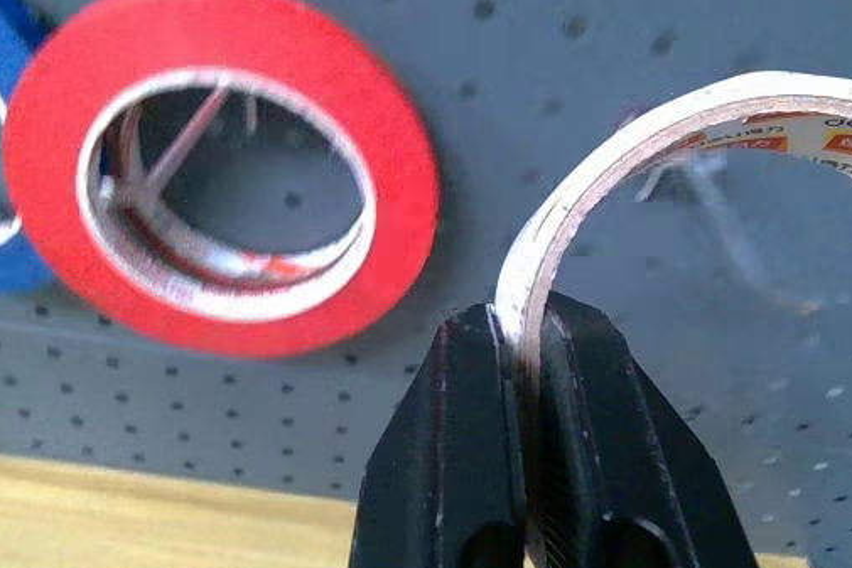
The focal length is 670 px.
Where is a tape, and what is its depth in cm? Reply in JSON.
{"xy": [147, 39], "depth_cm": 17.0}
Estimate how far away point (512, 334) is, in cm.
8.1
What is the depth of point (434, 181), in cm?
19.9
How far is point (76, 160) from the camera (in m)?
0.19
